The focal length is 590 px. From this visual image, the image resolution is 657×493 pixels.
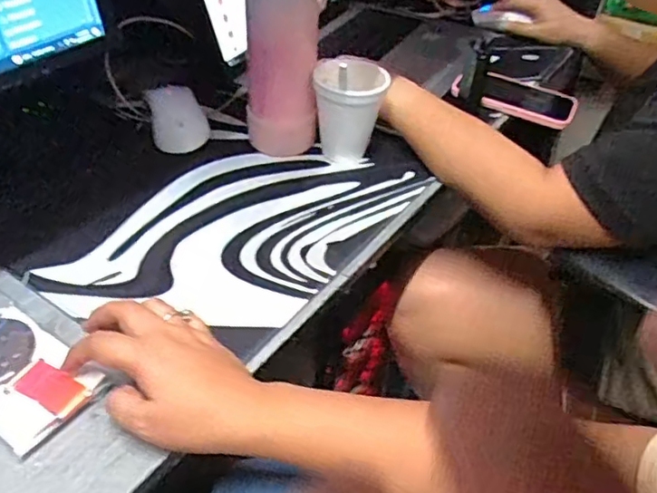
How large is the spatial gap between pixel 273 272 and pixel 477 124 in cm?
27.4

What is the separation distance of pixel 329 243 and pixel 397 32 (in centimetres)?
46.7

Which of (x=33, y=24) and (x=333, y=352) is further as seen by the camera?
(x=333, y=352)

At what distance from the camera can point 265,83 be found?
624 mm

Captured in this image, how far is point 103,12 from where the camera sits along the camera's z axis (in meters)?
0.663

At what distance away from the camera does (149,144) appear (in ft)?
2.176

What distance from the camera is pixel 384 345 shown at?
0.858 metres

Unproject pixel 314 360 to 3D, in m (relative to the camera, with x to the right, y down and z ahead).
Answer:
(-0.020, 0.155, 0.801)

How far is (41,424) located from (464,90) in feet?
2.040

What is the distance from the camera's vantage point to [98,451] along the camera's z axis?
1.246 ft

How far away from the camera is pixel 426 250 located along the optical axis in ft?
2.615

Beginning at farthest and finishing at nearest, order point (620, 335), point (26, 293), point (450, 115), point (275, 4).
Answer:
point (620, 335) > point (450, 115) > point (275, 4) > point (26, 293)

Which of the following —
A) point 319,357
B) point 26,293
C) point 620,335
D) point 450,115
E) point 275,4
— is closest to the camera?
point 26,293

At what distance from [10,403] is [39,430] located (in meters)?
0.036

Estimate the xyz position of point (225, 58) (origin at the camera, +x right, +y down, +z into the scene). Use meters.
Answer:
(-0.133, -0.242, 0.756)

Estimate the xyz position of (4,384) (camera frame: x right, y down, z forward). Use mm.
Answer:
(-230, 98, 412)

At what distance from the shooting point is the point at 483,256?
75.1 centimetres

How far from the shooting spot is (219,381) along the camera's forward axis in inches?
14.95

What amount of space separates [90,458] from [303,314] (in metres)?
0.187

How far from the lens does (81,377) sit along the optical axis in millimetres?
412

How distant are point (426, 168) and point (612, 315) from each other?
29.4 cm

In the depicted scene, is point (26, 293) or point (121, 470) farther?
point (26, 293)

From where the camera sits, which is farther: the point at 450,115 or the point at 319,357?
the point at 319,357
